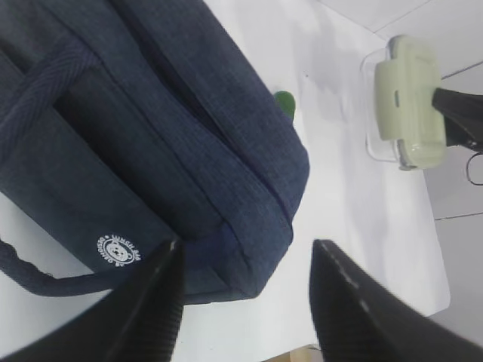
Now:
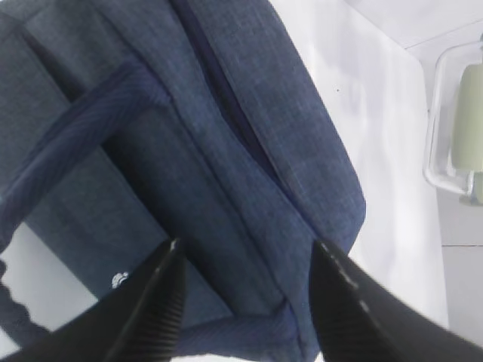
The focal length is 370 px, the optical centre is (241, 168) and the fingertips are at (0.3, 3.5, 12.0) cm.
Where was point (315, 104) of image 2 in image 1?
[246, 69]
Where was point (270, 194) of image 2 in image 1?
[209, 143]
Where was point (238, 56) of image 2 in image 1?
[169, 34]
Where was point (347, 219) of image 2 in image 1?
[291, 166]
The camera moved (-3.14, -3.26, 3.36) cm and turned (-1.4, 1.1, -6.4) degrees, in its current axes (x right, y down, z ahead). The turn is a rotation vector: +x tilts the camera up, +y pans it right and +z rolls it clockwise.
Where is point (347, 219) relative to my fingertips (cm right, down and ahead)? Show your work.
Same point in image 1: (291, 166)
Lens distortion: small
Corrected for the turn = (291, 166) rotated by (1.4, -1.1, 6.4) degrees = (284, 162)
Disparity in x = 284 - 347 = -63 px
Pixels from centre = 284 - 241 = 43 px
Depth = (focal length · move right - pixels from centre · move ahead) / disparity = (370 · (-3.14) - 43 · 3.36) / (-63) = (-1161.8 - 144.48) / (-63) = -1306.28 / (-63) = 20.7 cm
Right of the camera = (x - centre x) · depth / focal length = (347 - 241) · 20.7 / 370 = 5.9 cm
Down from the camera = (y - centre y) · depth / focal length = (219 - 168) · 20.7 / 370 = 2.9 cm
From the fingertips = (right, down, depth) - fingertips = (5.9, 2.9, 20.7) - (0.3, 3.5, 12.0) = (5.6, -0.6, 8.7) cm
Would closing now pinch that exact spot? no
